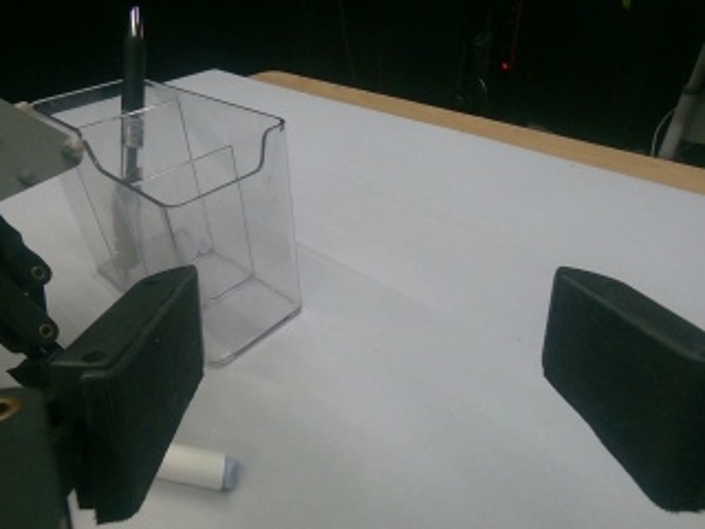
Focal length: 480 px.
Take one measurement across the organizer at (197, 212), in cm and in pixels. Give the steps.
Real size ≈ 15.3 cm
Edges: (147, 85), (244, 350)
Size in the image = √((244 − 147)² + (350 − 85)²) = 282 px
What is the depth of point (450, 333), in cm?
23.6
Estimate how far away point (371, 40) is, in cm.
154.8
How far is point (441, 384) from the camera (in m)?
0.210
